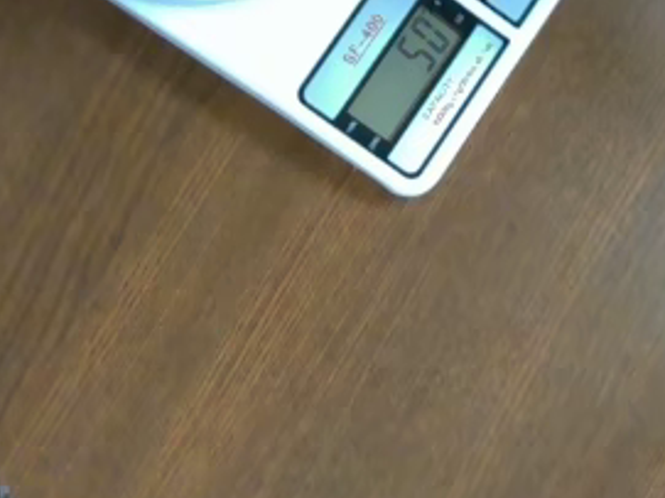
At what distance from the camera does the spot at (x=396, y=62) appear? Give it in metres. 0.306 m from the camera.
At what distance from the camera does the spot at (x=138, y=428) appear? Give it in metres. 0.315 m from the camera.
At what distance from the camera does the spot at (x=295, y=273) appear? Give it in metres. 0.319 m from the camera.
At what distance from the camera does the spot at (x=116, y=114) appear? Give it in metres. 0.327 m from the camera.
